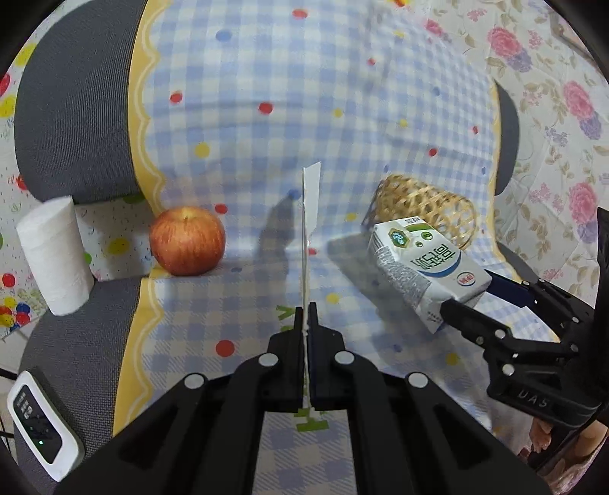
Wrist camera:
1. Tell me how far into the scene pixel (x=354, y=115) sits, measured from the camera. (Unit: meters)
0.213
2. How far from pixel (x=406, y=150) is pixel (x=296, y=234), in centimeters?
18.8
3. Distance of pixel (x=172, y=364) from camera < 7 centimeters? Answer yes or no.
no
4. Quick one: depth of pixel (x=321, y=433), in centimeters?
12.8
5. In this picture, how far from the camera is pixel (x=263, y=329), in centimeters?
18.9
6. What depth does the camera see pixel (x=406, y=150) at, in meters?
0.272
